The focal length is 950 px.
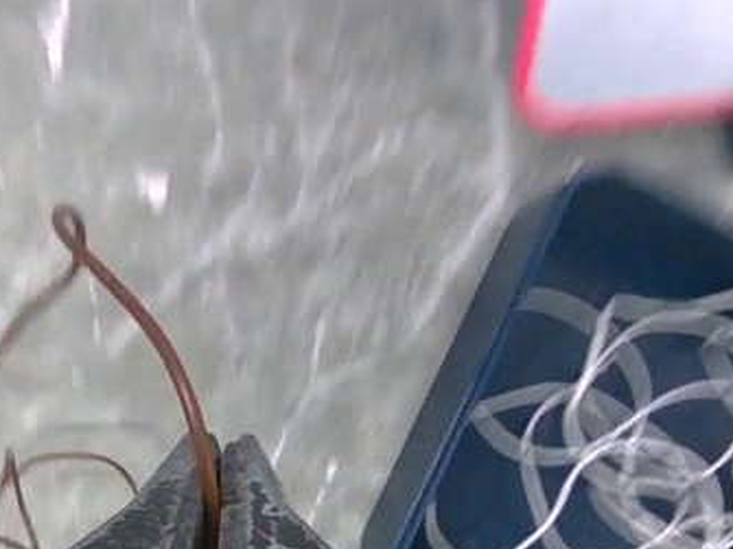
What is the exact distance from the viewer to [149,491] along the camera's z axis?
0.358 feet

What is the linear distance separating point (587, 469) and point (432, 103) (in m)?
0.17

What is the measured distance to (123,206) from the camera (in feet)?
1.25

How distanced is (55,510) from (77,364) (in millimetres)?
58

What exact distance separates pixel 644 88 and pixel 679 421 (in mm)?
139

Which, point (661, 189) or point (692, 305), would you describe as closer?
point (661, 189)

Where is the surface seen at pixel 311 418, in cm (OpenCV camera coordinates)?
(-2.3, 5.9, 38.3)

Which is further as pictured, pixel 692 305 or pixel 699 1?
pixel 692 305

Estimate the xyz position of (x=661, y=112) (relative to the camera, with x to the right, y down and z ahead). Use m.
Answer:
(0.121, -0.067, 0.414)

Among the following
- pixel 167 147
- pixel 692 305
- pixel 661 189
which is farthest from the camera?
pixel 692 305

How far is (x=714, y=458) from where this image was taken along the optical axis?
16.18 inches

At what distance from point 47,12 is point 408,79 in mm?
155

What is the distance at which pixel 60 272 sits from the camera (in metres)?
0.37

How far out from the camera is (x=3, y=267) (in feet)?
1.21

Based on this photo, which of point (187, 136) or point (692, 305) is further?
point (692, 305)

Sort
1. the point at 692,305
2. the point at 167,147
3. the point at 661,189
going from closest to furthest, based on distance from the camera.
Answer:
the point at 661,189, the point at 167,147, the point at 692,305

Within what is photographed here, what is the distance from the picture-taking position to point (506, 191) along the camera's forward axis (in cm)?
41.8

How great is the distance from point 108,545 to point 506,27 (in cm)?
37.5

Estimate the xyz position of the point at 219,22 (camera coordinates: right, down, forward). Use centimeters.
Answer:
(-6.3, -10.7, 40.4)

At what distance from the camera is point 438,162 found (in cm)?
41.4

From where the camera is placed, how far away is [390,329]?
0.40 metres

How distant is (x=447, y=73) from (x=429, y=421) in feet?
0.50

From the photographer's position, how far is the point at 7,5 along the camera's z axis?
0.39m
